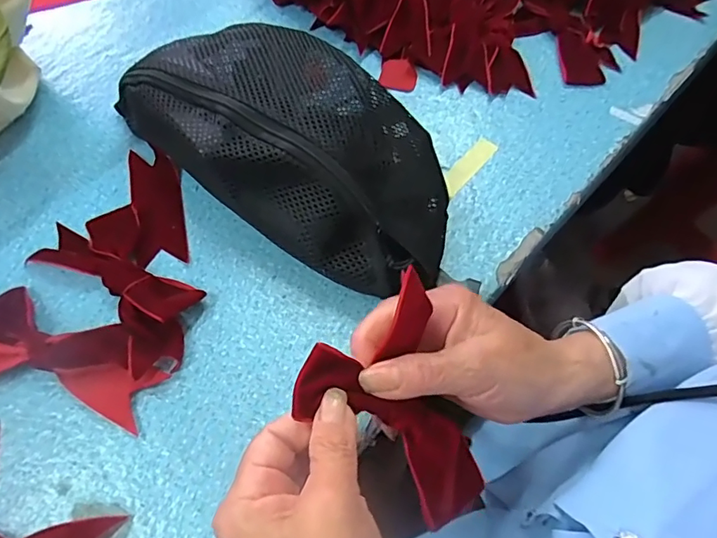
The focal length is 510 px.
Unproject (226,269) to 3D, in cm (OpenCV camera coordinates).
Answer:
(-9.8, 0.0, 36.9)

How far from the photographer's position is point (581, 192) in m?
0.414

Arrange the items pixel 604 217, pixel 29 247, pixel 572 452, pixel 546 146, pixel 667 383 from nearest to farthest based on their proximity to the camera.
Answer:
pixel 667 383 < pixel 572 452 < pixel 29 247 < pixel 546 146 < pixel 604 217

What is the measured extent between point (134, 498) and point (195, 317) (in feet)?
0.387

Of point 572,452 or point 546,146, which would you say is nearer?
point 572,452

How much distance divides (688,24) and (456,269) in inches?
14.84

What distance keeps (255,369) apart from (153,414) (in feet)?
0.231

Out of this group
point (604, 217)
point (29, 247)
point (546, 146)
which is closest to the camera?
point (29, 247)

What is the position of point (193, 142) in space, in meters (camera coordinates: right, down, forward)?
(-0.111, -0.085, 0.336)

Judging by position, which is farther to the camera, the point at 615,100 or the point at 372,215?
the point at 615,100

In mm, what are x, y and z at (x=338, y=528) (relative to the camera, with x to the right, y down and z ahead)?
(-8, 100, 194)

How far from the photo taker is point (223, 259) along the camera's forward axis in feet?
1.222

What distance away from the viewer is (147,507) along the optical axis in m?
0.294

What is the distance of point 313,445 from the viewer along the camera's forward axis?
0.752 ft

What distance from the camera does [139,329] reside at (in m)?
0.337

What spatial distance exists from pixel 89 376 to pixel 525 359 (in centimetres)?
26.7

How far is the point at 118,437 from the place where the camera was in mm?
311

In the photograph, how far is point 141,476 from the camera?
302 mm

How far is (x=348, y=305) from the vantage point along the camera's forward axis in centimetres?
35.9

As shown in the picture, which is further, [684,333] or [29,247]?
[29,247]

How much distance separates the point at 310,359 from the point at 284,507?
0.066 meters

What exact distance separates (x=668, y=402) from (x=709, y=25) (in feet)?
1.418

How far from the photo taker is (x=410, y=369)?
257mm
